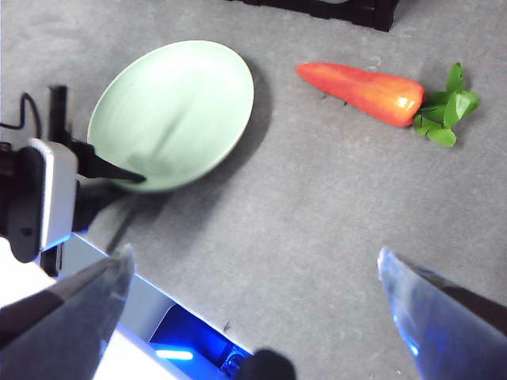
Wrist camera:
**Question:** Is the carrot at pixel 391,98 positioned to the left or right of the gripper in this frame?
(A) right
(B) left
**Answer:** A

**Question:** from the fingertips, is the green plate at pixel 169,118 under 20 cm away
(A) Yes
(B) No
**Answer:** B

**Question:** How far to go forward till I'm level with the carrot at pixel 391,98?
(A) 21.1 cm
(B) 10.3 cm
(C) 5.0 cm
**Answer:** A

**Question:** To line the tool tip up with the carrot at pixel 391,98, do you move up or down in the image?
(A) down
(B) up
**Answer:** B

